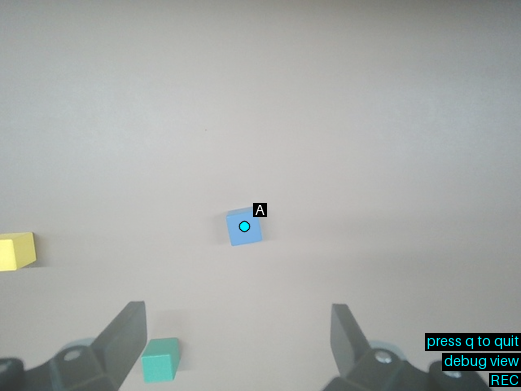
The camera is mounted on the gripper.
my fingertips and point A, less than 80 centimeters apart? yep
